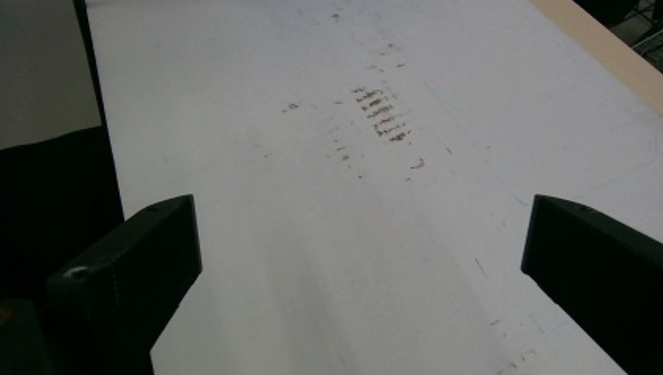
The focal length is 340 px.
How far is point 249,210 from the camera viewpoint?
0.275 m

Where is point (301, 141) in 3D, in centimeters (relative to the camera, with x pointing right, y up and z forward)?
(-2.7, 4.2, 30.9)

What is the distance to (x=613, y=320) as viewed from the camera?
72mm

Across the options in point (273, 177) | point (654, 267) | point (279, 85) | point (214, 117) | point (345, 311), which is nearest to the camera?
point (654, 267)

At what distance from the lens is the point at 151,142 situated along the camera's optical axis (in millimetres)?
301

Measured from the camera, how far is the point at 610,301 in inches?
2.84

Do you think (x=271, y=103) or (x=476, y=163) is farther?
(x=271, y=103)

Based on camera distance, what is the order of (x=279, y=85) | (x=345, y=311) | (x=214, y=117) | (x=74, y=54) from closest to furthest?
1. (x=345, y=311)
2. (x=214, y=117)
3. (x=279, y=85)
4. (x=74, y=54)

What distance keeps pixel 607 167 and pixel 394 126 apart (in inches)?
7.77

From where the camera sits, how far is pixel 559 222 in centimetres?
8.5

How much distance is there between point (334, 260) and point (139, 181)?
0.174 m

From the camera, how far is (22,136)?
1050mm

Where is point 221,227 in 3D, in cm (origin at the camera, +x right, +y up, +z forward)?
(-8.6, -3.1, 26.7)

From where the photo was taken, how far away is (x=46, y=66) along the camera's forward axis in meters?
1.189

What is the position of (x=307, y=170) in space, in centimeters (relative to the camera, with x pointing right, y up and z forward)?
(-2.0, 1.4, 29.5)

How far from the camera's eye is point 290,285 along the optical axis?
0.815 feet

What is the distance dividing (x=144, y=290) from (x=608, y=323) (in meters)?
0.098

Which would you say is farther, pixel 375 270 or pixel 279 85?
pixel 279 85

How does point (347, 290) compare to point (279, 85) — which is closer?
point (347, 290)

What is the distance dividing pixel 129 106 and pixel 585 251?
0.356 m

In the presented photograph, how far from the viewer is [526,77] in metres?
0.361

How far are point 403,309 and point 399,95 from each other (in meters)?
0.204

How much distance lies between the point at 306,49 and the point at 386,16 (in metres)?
0.110
